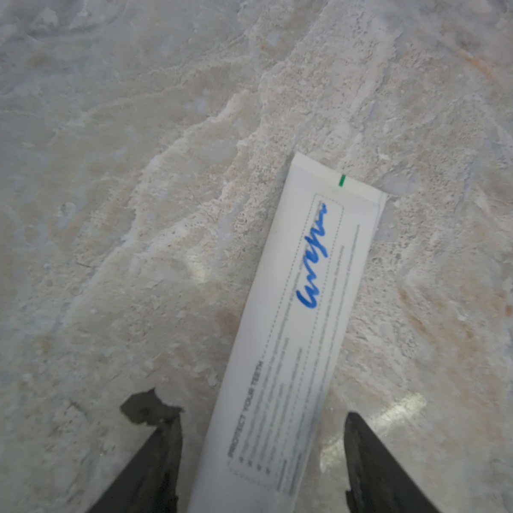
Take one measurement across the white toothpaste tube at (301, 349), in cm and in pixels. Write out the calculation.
Physical span ≈ 4.1 cm
Opposite edges: (238, 330), (336, 360)
Span in the image = sqrt((336 - 238)^2 + (360 - 330)^2) = 102 px
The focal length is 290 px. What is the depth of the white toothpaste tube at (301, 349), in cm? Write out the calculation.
Depth = focal length * physical span / span in the image = 290 * 4.1 / 102 = 11.7 cm
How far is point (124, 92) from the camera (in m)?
0.137
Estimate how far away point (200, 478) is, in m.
0.100
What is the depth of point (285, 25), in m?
0.164
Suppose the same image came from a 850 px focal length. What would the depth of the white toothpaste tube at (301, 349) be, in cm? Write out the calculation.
Depth = focal length * physical span / span in the image = 850 * 4.1 / 102 = 34.2 cm
